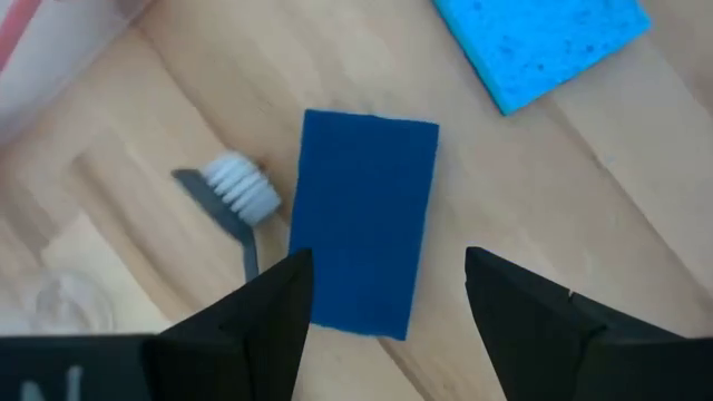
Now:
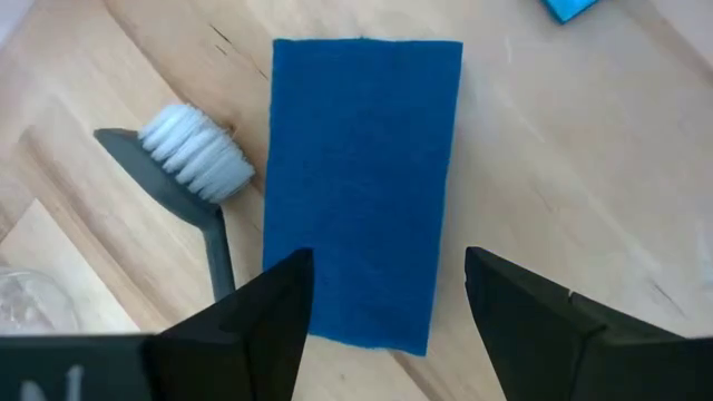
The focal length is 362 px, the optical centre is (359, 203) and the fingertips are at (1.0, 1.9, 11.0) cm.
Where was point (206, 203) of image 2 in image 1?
[247, 226]
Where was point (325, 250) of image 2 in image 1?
[331, 257]
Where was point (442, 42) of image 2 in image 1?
[426, 124]
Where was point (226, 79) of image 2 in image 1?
[262, 130]
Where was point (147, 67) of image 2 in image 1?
[197, 115]
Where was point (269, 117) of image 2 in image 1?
[297, 164]
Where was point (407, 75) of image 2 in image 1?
[401, 144]
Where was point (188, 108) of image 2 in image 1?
[242, 157]
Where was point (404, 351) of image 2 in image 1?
[389, 337]
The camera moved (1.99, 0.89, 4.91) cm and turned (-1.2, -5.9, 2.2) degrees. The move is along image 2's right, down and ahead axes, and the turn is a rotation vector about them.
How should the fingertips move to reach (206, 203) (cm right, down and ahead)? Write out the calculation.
Match in image 1: (247, 226)
Lens distortion: small
Corrected for the turn = (247, 226) rotated by (1.2, 5.9, -2.2) degrees = (288, 221)
Parallax in x = 288 − 206 = 82 px
Pixels from centre = 288 − 359 = -71 px
Depth = (focal length × move right − pixels from centre × move ahead) / parallax = (362 × 1.99 − (-71) × 4.91) / 82 = (720.38 − (-348.61)) / 82 = 1068.99 / 82 = 13.0 cm
Right of the camera = (x − centre x) × depth / focal length = (206 − 359) × 13.0 / 362 = -5.5 cm
Down from the camera = (y − centre y) × depth / focal length = (203 − 203) × 13.0 / 362 = 0.0 cm
From the fingertips = (right, down, depth) − fingertips = (-5.5, 0.0, 13.0) − (1.0, 1.9, 11.0) = (-6.5, -1.9, 2.0) cm
Between the fingers? no
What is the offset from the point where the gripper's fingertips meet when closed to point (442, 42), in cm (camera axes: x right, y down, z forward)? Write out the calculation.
Match in image 1: (426, 124)
Lens distortion: small
Corrected for the turn = (426, 124) rotated by (1.2, 5.9, -2.2) degrees = (463, 111)
Parallax in y = 111 − 42 = 69 px
Pixels from centre = 111 − 203 = -92 px
Depth = (focal length × move down − pixels from centre × move ahead) / parallax = (362 × 0.89 − (-92) × 4.91) / 69 = (322.18 − (-451.72)) / 69 = 773.9 / 69 = 11.2 cm
Right of the camera = (x − centre x) × depth / focal length = (442 − 359) × 11.2 / 362 = 2.6 cm
Down from the camera = (y − centre y) × depth / focal length = (42 − 203) × 11.2 / 362 = -5.0 cm
From the fingertips = (right, down, depth) − fingertips = (2.6, -5.0, 11.2) − (1.0, 1.9, 11.0) = (1.6, -6.9, 0.2) cm
Between the fingers? no
